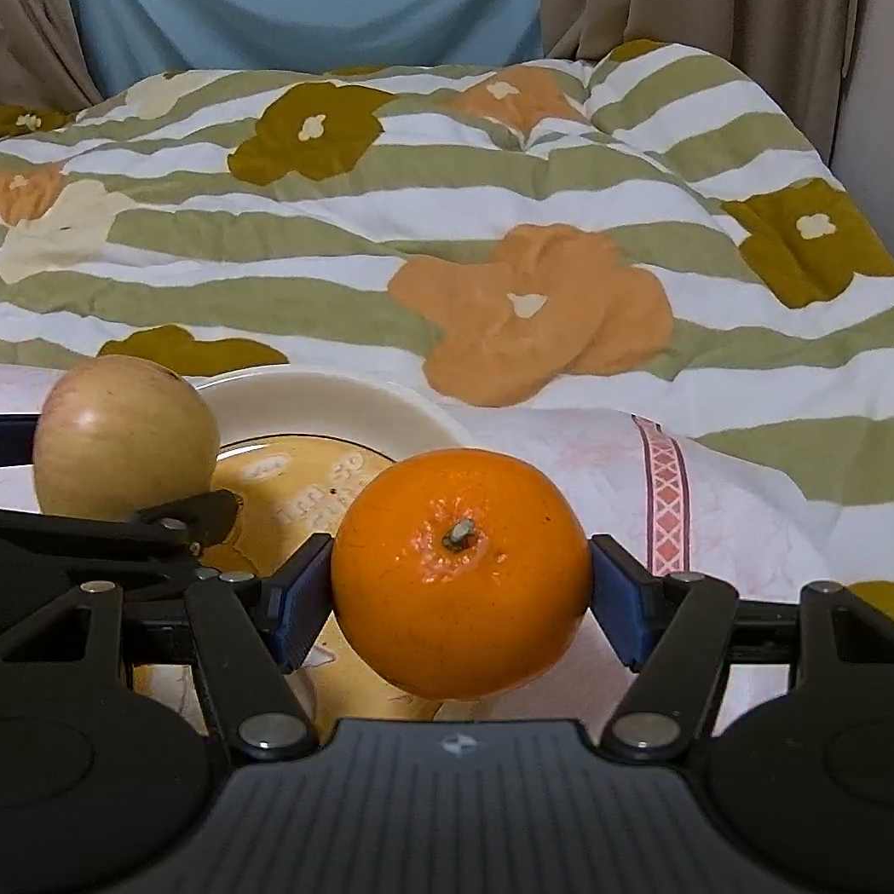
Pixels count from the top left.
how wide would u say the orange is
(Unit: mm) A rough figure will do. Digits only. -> 52
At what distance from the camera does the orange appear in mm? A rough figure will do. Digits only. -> 116
